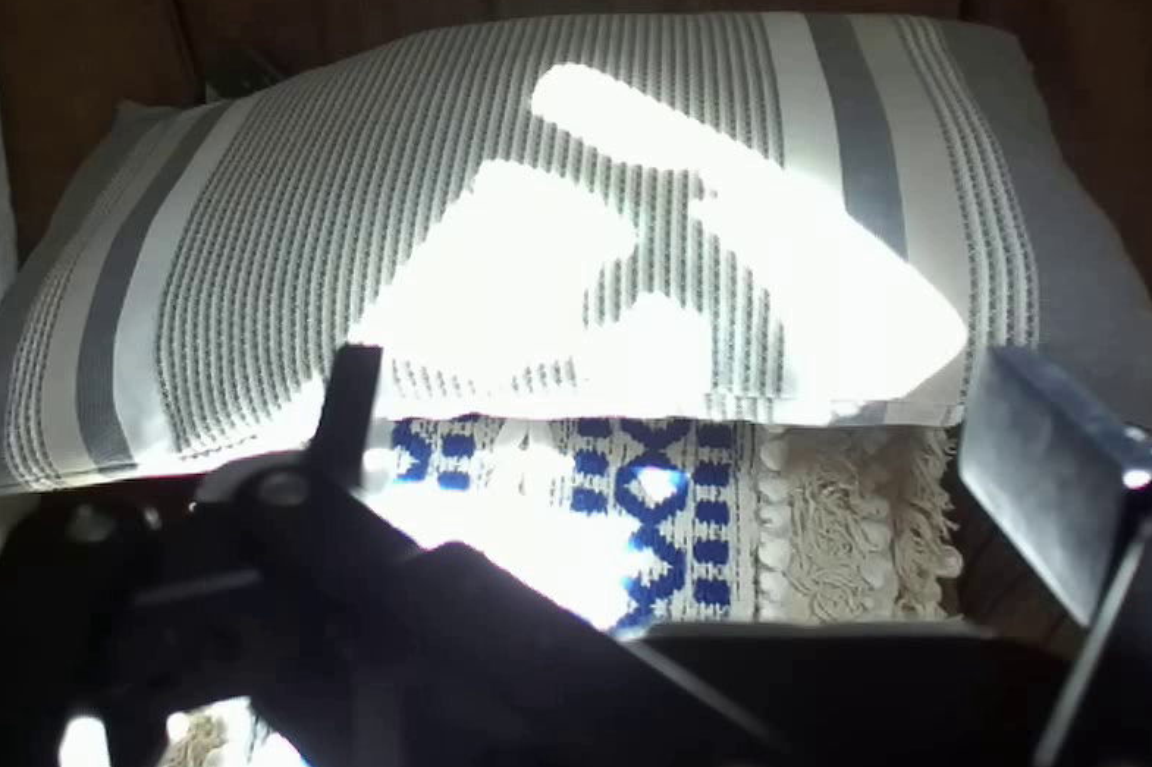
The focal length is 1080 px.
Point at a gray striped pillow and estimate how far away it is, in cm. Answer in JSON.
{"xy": [721, 216], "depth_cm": 48.0}
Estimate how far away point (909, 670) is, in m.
0.092
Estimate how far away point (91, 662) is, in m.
0.090
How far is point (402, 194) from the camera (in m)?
0.533
